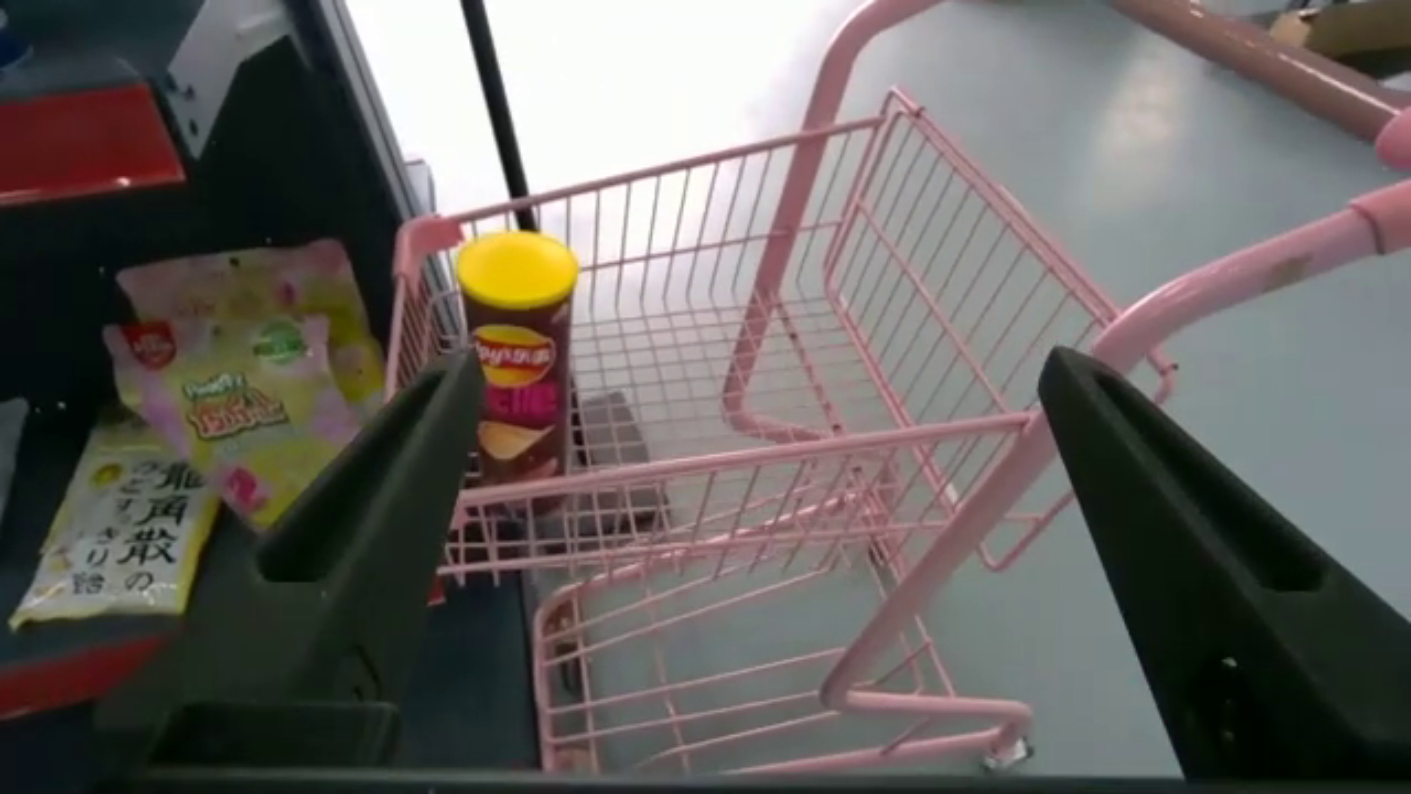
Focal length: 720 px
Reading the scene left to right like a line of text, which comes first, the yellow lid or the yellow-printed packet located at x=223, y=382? the yellow-printed packet
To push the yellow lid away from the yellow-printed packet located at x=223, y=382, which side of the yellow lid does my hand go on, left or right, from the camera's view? left
